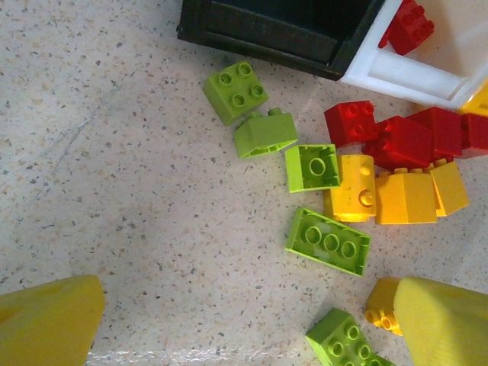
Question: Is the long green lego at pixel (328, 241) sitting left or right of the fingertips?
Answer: right

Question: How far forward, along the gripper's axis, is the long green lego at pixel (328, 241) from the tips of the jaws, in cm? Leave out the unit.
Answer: 10.9

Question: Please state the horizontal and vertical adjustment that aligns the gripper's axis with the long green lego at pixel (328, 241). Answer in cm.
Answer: 5.9 to the right and 6.5 down

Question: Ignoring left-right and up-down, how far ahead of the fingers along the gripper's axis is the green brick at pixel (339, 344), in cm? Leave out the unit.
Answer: 5.9

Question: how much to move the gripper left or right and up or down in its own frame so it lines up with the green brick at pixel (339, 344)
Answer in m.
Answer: 0.061 to the right and 0.111 down

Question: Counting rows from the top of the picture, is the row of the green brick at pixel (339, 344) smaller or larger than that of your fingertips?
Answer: larger

